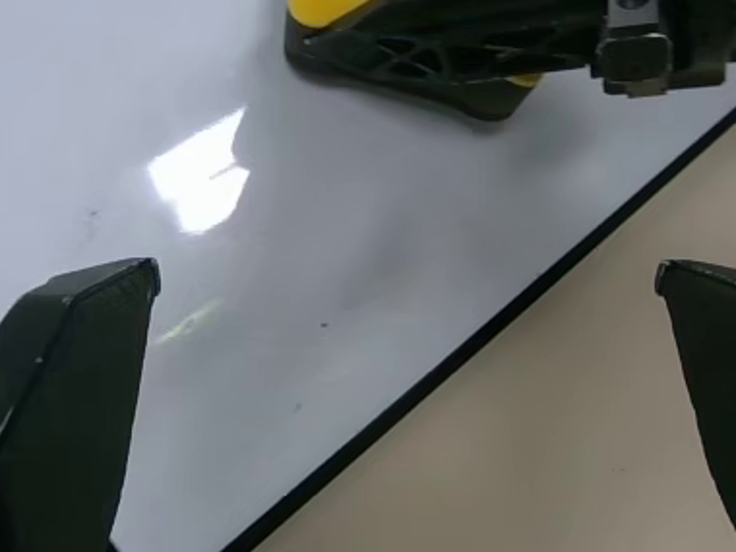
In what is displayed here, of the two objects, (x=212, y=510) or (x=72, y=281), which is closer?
(x=72, y=281)

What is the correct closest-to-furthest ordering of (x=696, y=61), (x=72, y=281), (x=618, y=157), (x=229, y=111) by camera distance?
(x=72, y=281)
(x=696, y=61)
(x=229, y=111)
(x=618, y=157)

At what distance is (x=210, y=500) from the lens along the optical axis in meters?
0.181

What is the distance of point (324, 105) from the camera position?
209mm

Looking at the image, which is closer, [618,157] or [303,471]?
[303,471]

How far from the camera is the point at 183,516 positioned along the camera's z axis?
17.9 cm

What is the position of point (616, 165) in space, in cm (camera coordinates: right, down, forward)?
(7.9, -3.5, 24.2)

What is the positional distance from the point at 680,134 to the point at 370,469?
153 mm

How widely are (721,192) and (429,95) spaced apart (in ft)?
0.348

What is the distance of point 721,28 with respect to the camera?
156 mm

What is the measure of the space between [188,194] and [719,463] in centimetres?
13.7

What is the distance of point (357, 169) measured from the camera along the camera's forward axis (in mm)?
209

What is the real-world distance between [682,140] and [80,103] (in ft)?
0.622

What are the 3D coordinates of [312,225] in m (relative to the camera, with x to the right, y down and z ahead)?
(-0.015, -0.014, 0.202)

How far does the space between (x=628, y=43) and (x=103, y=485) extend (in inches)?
4.54

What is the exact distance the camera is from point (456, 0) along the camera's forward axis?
0.167m

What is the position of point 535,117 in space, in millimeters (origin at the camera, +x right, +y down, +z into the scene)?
(51, -49, 234)

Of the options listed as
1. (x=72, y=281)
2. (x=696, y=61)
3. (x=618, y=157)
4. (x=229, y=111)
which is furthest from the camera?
(x=618, y=157)

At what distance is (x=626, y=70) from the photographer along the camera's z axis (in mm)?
145

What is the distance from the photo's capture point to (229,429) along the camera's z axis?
18.5 cm

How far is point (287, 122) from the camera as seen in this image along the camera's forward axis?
204mm

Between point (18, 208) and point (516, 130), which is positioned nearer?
point (18, 208)
